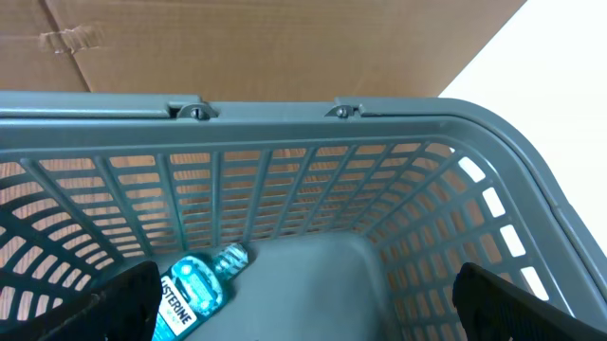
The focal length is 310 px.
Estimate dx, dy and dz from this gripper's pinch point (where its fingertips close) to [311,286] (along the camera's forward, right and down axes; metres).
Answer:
(0.301, 0.009, 0.115)

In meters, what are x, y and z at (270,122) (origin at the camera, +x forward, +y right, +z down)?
(0.205, -0.023, -0.032)

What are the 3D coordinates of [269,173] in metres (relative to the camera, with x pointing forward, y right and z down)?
(0.259, -0.030, 0.002)

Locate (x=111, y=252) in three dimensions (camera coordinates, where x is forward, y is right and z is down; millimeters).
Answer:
(319, -203, 85)

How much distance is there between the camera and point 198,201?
27.3cm

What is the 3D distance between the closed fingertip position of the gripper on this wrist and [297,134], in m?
0.140

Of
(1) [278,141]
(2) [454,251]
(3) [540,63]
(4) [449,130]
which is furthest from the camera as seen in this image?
(3) [540,63]

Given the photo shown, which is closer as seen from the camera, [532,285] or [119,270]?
[532,285]

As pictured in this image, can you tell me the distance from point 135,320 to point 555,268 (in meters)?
0.269

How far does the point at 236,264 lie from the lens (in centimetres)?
36.0

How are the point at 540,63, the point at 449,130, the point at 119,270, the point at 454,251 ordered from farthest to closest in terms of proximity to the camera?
1. the point at 540,63
2. the point at 119,270
3. the point at 454,251
4. the point at 449,130

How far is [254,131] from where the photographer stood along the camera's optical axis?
20.7 centimetres

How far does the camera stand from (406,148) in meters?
0.280

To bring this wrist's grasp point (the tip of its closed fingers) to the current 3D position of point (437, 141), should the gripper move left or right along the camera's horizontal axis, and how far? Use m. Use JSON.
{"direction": "right", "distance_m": 0.120}

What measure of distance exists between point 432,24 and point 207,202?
0.375 meters

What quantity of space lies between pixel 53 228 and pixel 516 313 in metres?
0.302

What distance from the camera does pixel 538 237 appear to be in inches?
9.12

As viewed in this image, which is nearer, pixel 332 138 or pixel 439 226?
pixel 332 138

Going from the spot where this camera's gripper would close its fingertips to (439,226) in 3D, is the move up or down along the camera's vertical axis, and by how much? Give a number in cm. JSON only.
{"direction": "down", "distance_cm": 2.5}

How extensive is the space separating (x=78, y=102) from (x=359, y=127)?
180 millimetres

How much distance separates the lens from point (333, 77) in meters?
0.466

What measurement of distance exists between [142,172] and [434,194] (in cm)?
27.1

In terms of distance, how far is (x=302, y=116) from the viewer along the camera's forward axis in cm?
21.3

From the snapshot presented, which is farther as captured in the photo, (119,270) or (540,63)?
(540,63)

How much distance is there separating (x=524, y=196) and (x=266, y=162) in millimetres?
205

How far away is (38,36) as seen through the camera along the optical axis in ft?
0.956

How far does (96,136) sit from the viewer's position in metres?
0.178
